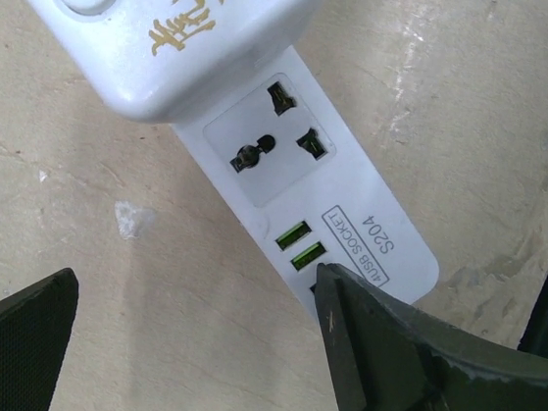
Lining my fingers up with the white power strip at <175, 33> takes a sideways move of 0.001 m to the left.
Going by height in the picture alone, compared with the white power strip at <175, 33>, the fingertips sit lower.
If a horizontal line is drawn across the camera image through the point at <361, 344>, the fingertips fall above it.
